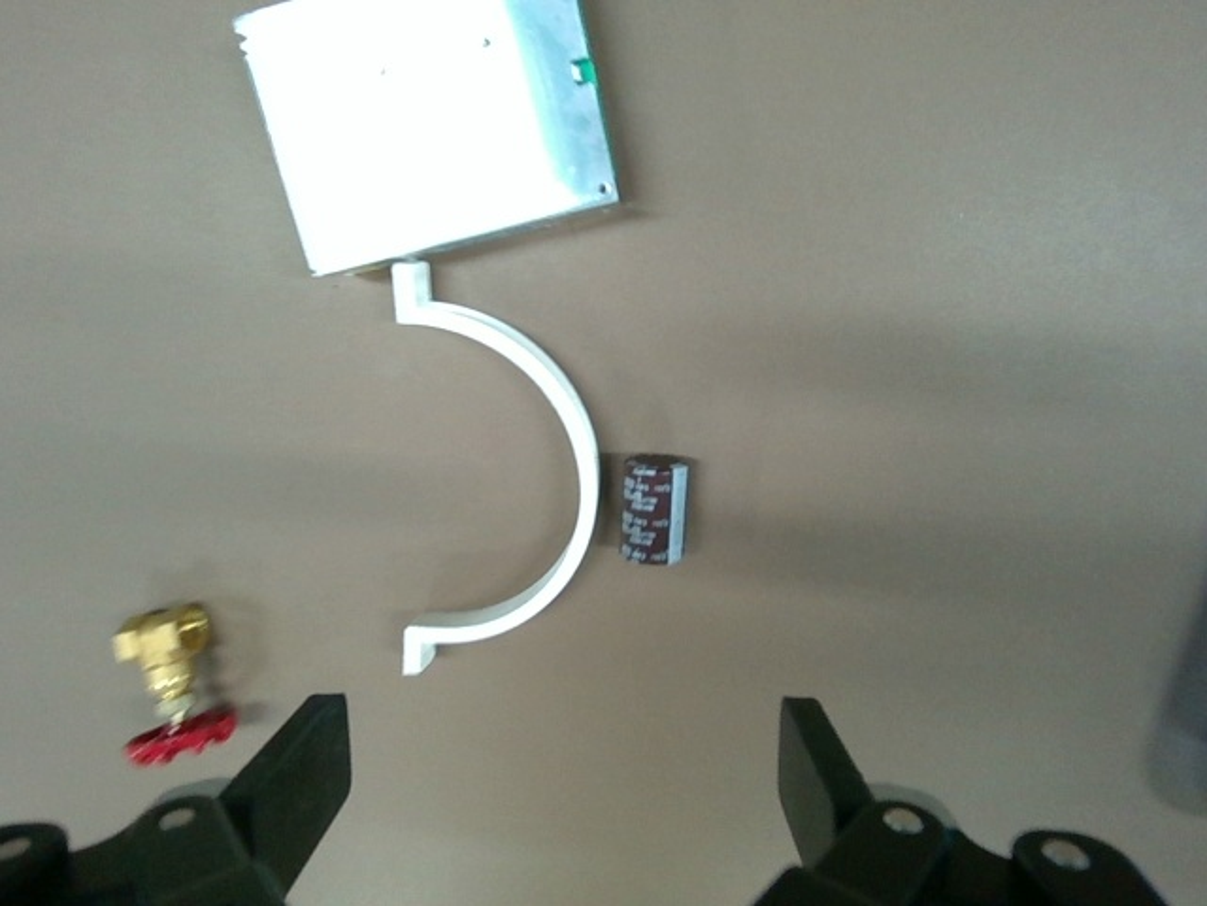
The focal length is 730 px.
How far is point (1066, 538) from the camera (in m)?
0.35
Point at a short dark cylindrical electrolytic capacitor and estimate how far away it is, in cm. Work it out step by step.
Location: (657, 508)
Edge pixels: (651, 565), (656, 456)
Apparent span = √((656 - 651)² + (565 - 456)²) = 109 px
Physical span ≈ 5.0 cm
Distance from the camera = focal length × physical span / apparent span = 730 × 5.0 / 109 = 33.5 cm
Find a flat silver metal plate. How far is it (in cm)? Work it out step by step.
Location: (434, 125)
Edge pixels: (272, 146), (594, 74)
Apparent span = √((594 - 272)² + (146 - 74)²) = 330 px
Physical span ≈ 13.0 cm
Distance from the camera = focal length × physical span / apparent span = 730 × 13.0 / 330 = 28.8 cm
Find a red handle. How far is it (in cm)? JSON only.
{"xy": [183, 737], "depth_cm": 37.2}
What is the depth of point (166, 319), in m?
0.35
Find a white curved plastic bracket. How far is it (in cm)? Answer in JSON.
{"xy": [587, 461], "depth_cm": 32.8}
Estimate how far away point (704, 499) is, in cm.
35.5
